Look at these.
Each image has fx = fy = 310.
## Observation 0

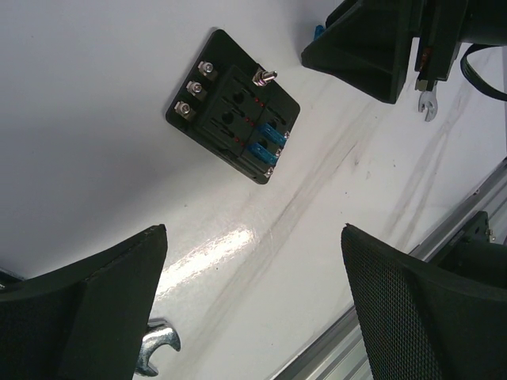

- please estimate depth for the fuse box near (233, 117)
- About 7.4 inches.
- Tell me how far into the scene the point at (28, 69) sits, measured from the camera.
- About 5.7 inches.
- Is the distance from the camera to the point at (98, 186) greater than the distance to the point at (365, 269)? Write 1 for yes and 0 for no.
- 1
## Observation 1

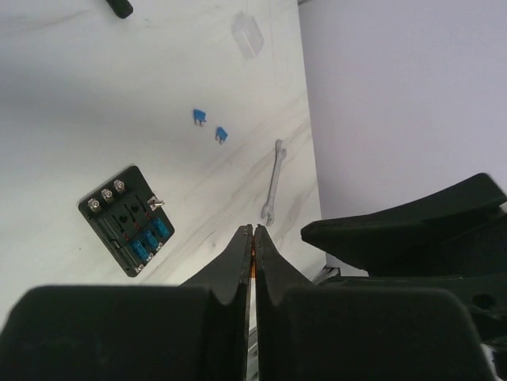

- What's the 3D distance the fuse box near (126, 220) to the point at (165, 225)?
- About 2.3 inches.
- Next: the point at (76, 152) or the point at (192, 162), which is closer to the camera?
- The point at (76, 152).
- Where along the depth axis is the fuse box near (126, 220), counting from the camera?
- About 10.7 inches.
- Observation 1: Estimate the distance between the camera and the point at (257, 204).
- About 19.7 inches.
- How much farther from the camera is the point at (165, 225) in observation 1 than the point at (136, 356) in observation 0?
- 8.3 inches.
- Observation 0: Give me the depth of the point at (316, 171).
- About 10.3 inches.
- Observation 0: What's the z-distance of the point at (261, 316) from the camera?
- About 9.4 inches.
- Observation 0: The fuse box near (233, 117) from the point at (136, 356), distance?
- About 5.2 inches.
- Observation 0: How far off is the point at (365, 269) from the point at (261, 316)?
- About 5.7 inches.
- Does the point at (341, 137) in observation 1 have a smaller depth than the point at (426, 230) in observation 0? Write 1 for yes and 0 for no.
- 0
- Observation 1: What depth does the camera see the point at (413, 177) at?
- About 27.0 inches.
